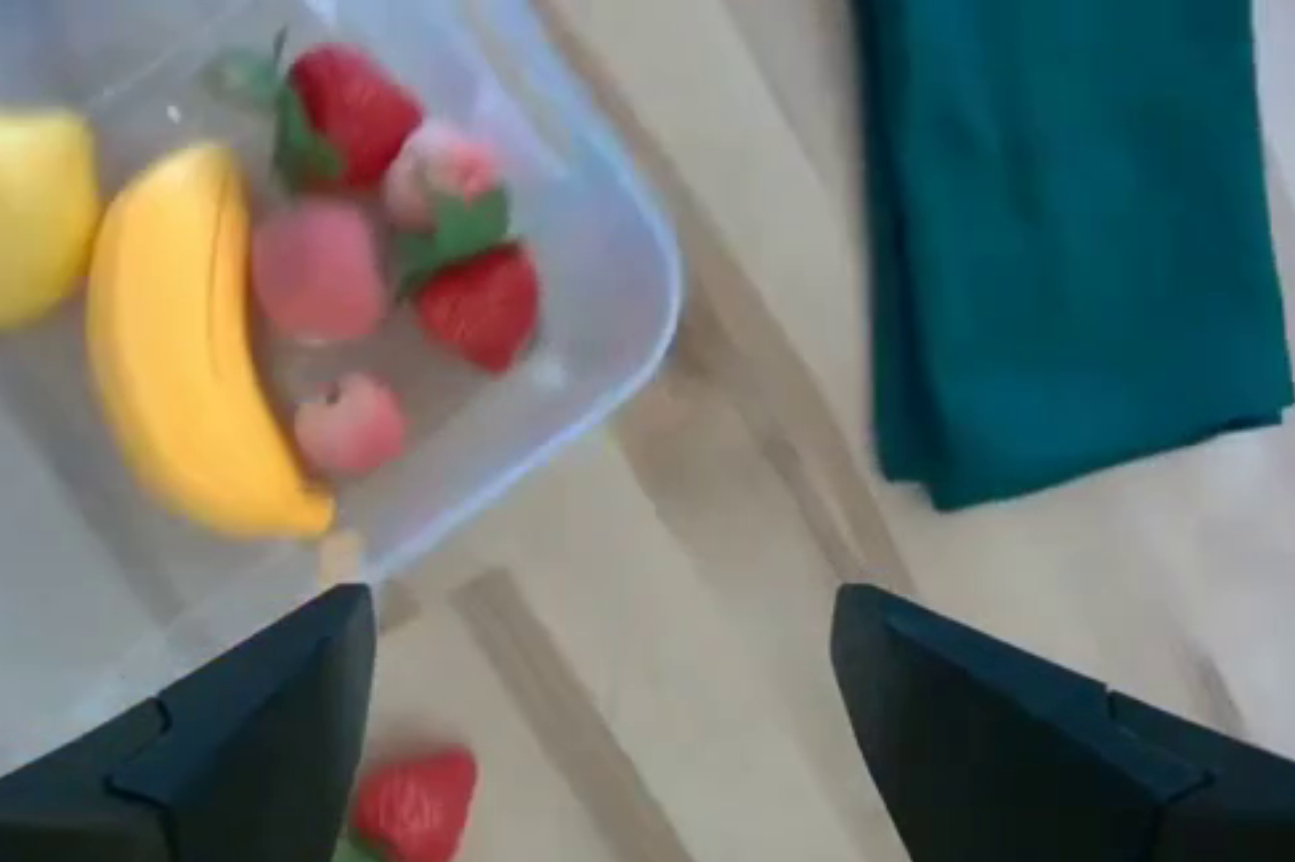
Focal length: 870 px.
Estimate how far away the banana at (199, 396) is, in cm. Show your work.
True span ≈ 8.6 cm
Endpoints: (137, 178), (240, 537)
Span in pixels = √((240 - 137)² + (537 - 178)²) = 373 px
Depth = focal length · true span / span in pixels = 870 · 8.6 / 373 = 20.1 cm
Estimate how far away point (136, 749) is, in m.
0.06
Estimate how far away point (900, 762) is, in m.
0.09
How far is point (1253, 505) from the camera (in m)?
0.27
